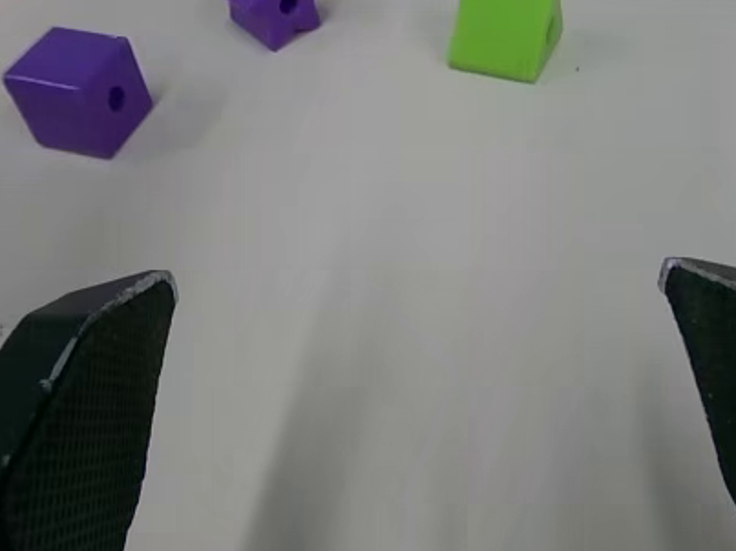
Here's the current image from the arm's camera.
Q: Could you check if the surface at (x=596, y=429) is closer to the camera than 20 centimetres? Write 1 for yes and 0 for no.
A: 1
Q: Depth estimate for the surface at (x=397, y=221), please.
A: about 19.3 centimetres
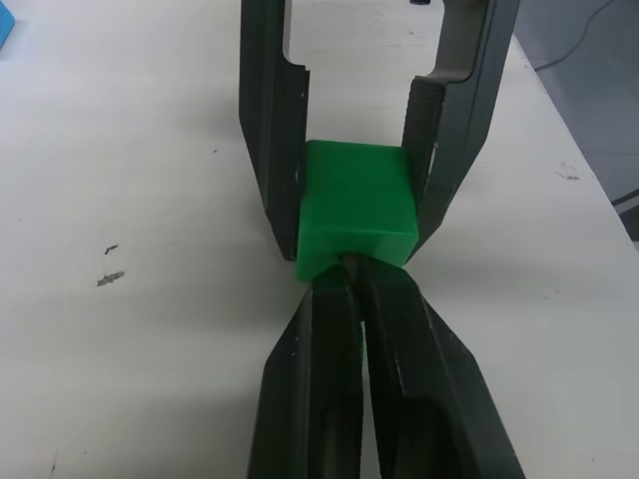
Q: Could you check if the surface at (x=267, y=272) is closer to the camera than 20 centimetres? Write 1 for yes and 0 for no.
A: 1
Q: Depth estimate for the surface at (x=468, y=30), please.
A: about 8.1 centimetres
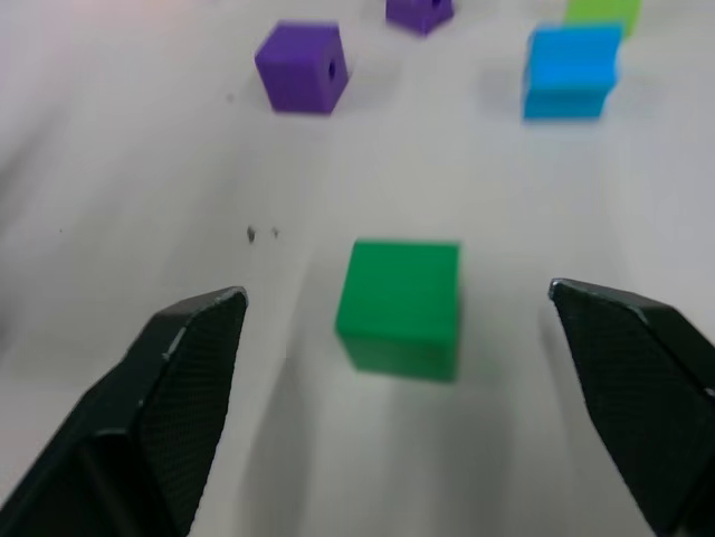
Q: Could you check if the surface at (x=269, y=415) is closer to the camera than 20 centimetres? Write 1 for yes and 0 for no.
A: 1
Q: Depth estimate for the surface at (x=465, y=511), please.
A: about 10.8 centimetres
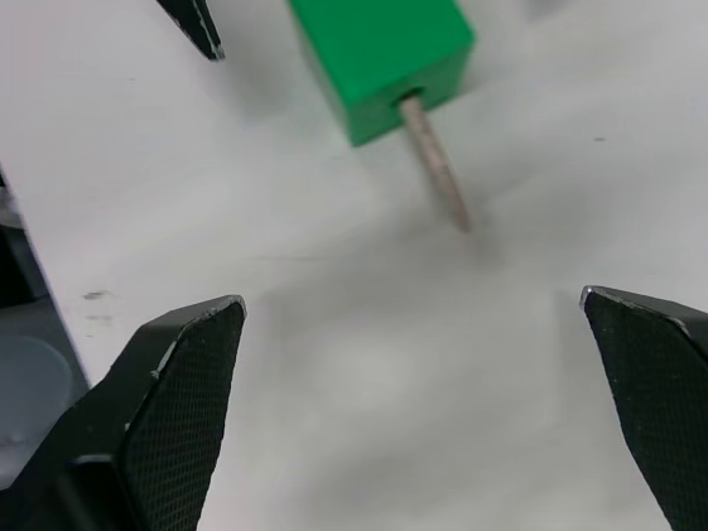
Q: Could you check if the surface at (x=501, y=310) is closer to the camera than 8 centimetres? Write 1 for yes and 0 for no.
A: 0
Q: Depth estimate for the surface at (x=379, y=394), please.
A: about 11.8 centimetres
